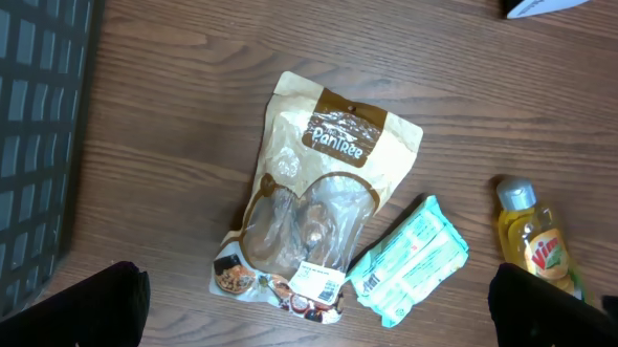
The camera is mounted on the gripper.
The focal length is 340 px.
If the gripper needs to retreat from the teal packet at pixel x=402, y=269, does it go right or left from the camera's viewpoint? Left
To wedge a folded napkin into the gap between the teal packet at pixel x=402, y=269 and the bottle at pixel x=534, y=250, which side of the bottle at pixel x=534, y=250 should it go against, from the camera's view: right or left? Left
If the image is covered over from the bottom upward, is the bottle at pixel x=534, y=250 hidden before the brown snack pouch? Yes
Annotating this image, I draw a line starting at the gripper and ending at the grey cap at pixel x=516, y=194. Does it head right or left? Right
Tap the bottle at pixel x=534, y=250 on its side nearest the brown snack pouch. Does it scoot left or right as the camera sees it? Right
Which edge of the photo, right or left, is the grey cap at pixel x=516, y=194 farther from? Left
